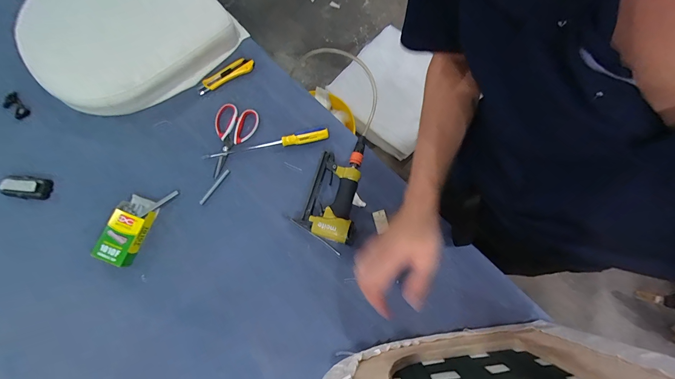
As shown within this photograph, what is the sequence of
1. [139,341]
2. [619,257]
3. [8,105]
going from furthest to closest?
[8,105]
[139,341]
[619,257]

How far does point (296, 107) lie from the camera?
762 mm

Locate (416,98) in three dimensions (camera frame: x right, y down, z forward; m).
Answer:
(0.413, -0.474, 1.549)

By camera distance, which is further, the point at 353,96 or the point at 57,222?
the point at 353,96

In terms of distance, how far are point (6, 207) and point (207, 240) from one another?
506 millimetres

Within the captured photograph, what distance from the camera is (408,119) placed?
155.7cm

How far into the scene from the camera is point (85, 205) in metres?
0.731

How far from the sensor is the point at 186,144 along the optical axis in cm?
77.0

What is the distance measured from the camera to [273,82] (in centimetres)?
80.6

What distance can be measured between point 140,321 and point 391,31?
166.5 centimetres

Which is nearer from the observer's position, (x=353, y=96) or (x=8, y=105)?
(x=8, y=105)

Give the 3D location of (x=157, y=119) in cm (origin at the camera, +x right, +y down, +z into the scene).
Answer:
(-47.4, -18.4, 78.5)

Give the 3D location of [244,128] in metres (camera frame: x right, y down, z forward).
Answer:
(-0.232, -0.153, 0.747)

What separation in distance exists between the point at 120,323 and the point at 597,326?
6.084ft

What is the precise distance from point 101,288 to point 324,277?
50.1 centimetres

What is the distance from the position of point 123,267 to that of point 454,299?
73.4cm

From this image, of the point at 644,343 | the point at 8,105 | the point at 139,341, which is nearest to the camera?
the point at 139,341

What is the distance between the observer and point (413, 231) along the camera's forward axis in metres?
0.403

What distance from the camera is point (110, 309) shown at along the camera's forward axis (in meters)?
0.658

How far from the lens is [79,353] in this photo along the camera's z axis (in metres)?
0.652

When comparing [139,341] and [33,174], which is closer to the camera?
[139,341]

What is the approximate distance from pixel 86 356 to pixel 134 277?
0.194m

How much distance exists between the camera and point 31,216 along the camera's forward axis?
0.733 m
